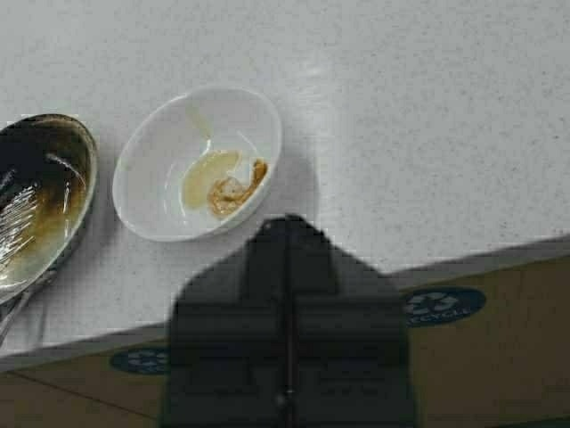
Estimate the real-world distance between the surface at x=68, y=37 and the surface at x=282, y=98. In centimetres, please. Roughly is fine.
30 centimeters

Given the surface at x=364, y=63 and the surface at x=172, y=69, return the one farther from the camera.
The surface at x=172, y=69

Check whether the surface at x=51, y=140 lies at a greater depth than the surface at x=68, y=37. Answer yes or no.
No

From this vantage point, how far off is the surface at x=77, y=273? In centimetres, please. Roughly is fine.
46 centimeters

